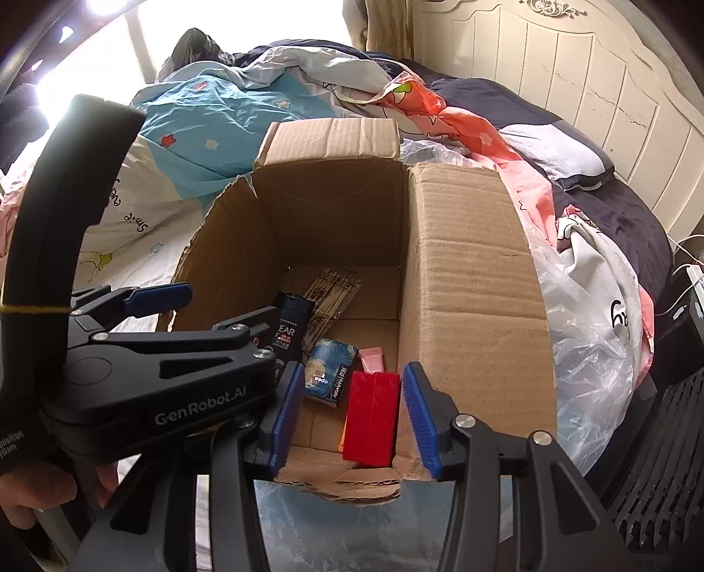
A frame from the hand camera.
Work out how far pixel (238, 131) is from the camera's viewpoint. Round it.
Somewhere near 0.40m.

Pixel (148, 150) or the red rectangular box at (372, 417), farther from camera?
That's pixel (148, 150).

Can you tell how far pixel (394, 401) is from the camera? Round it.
Depth: 0.18m.

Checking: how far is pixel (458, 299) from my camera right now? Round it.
The camera is 0.14m from pixel (458, 299).

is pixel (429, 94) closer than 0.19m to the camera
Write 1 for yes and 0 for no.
0

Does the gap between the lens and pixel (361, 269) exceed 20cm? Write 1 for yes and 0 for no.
1

